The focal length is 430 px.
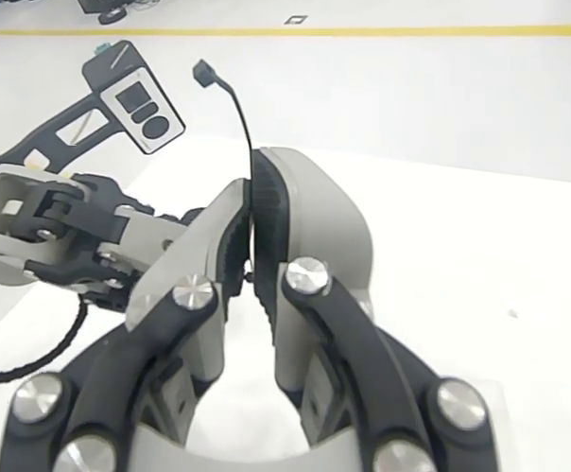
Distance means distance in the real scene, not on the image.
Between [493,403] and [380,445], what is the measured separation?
34.5 centimetres

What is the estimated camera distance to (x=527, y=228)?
0.453 metres

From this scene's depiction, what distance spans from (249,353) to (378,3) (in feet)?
8.350

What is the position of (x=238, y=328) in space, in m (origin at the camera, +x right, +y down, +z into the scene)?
(-0.050, 0.090, 0.443)

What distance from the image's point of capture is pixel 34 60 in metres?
2.912

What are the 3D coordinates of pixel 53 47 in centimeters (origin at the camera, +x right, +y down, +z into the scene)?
(-186.0, -150.4, 301.7)

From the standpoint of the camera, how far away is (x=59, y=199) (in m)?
0.193

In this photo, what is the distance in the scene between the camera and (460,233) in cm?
46.6

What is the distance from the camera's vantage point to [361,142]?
5.392ft

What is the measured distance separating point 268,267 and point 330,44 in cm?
234.1

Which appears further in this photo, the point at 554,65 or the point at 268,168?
the point at 554,65

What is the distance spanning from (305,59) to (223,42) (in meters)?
0.657

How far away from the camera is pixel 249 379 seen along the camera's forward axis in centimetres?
40.8

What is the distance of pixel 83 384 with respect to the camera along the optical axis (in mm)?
74

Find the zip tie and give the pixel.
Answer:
[205,74]

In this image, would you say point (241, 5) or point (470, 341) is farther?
point (241, 5)

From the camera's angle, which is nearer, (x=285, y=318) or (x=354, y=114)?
(x=285, y=318)

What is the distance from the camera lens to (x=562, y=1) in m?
1.977
